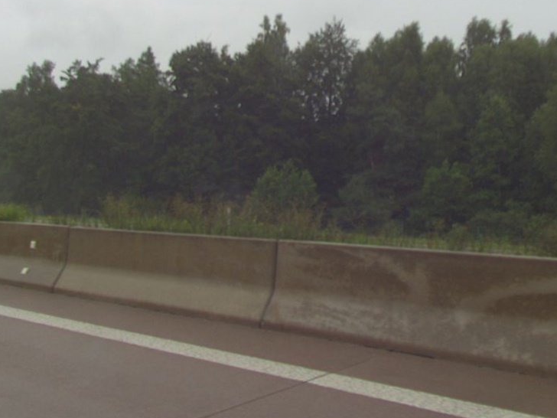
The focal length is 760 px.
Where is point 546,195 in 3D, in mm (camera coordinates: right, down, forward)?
(22037, -1083, 62663)

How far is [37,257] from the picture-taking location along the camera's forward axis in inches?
396

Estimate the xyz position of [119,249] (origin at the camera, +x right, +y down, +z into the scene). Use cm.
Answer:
(-186, 46, 900)

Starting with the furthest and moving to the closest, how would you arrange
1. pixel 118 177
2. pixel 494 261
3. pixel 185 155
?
1. pixel 118 177
2. pixel 185 155
3. pixel 494 261

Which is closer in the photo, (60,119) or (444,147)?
(444,147)

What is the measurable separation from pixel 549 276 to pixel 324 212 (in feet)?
10.1

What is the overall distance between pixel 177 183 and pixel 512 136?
105 feet

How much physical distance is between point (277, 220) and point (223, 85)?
67.0 metres

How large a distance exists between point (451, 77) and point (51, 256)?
69.3 metres

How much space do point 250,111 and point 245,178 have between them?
6.70 meters

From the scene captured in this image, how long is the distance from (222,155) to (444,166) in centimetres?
2127

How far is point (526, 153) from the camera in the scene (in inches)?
2539

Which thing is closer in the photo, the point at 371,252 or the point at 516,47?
the point at 371,252

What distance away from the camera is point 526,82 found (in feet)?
238

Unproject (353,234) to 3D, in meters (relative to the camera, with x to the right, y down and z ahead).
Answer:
(0.76, 0.25, 7.82)

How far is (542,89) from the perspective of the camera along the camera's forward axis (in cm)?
7165

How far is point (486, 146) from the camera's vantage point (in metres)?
66.7

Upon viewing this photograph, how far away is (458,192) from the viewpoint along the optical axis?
6229 centimetres

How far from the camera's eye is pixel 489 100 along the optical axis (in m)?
70.8

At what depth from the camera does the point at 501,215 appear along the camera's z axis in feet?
213

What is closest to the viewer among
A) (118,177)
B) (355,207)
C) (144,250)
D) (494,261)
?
(494,261)

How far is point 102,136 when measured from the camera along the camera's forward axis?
3028 inches

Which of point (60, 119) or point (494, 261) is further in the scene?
point (60, 119)
